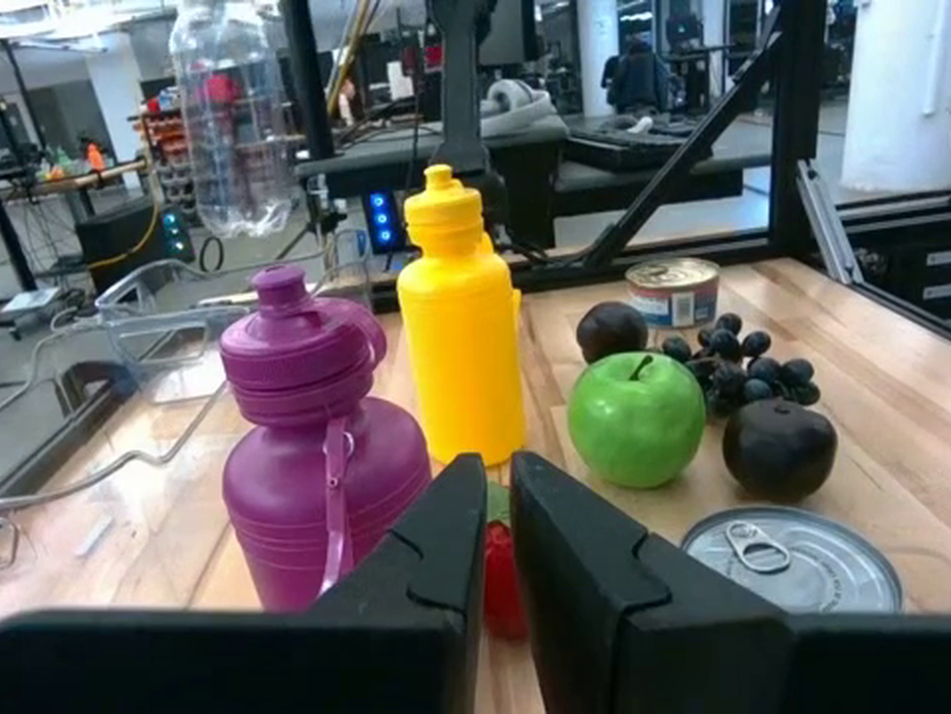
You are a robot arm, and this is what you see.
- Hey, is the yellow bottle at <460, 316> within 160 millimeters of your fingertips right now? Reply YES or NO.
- NO
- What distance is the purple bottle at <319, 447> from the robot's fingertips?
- about 102 millimeters
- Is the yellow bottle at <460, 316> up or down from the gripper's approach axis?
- down
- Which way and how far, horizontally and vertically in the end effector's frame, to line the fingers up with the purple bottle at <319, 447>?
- left by 47 millimeters, down by 37 millimeters
